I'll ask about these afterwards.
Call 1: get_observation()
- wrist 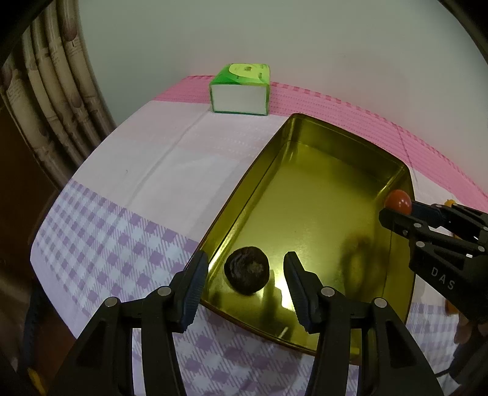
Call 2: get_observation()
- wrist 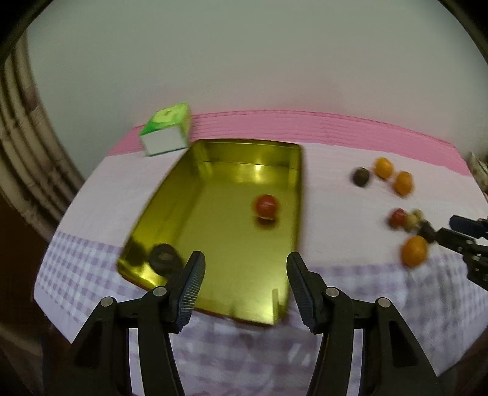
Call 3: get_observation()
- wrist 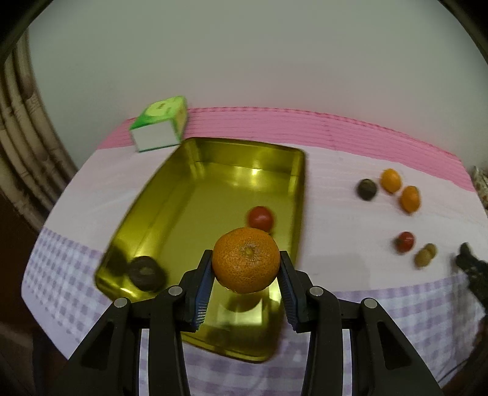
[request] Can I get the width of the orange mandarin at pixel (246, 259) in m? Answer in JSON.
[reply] {"result_m": 0.038}
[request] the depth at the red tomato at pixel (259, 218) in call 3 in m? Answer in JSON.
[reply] {"result_m": 0.193}
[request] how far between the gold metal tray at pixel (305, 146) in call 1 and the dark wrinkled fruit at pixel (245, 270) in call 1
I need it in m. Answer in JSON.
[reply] {"result_m": 0.194}
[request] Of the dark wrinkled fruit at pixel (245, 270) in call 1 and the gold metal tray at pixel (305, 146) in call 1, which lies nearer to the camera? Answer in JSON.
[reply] {"result": "dark wrinkled fruit"}
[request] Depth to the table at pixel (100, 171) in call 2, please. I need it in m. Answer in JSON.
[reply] {"result_m": 0.368}
